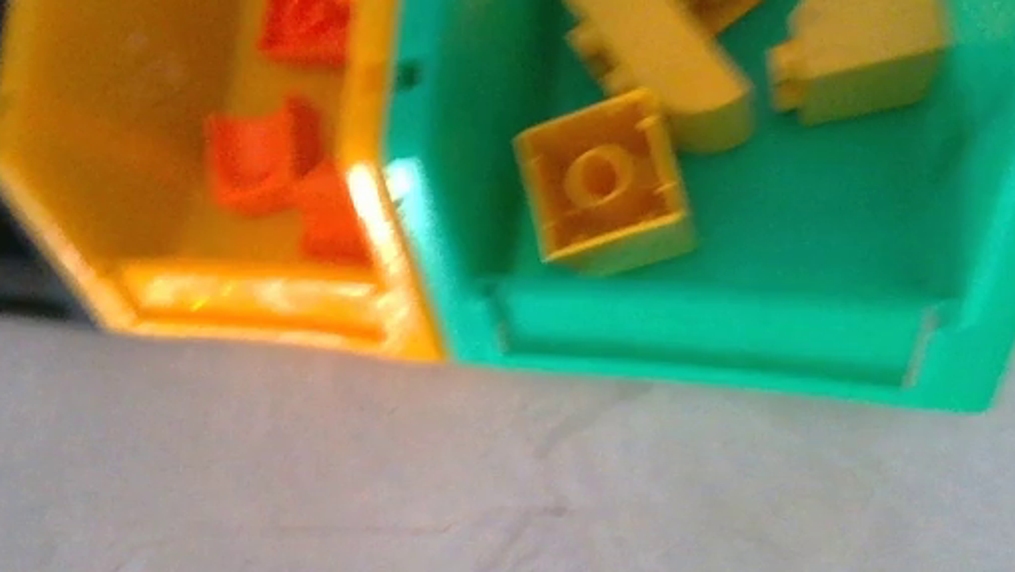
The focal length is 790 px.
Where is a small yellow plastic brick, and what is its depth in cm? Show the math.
Pixel: (600, 165)
Endpoints: (532, 209), (676, 168)
Size in the image = √((676 - 532)² + (209 - 168)²) = 150 px
Actual size ≈ 3.3 cm
Distance = focal length × actual size / size in the image = 790 × 3.3 / 150 = 17.4 cm
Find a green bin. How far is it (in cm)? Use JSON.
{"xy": [866, 265], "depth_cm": 19.4}
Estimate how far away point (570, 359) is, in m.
0.19
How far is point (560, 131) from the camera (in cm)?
18.3
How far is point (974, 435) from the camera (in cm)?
18.4
